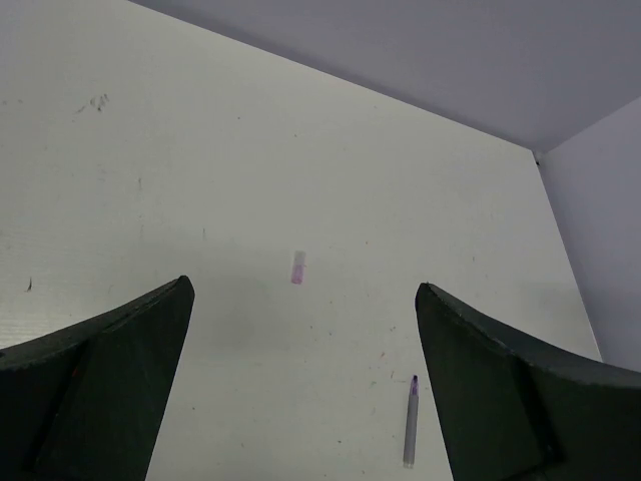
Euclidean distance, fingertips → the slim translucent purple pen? Approximately 0.401 m.
